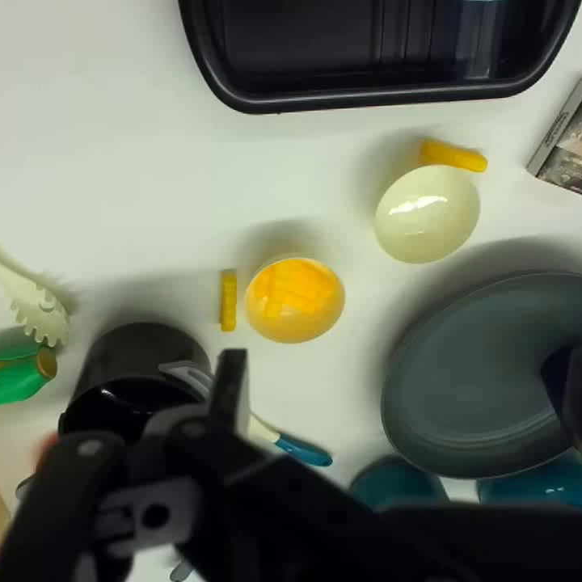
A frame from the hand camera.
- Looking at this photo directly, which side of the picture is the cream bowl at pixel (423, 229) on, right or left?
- Right.
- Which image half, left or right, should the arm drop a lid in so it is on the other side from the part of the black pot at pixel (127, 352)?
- Right.
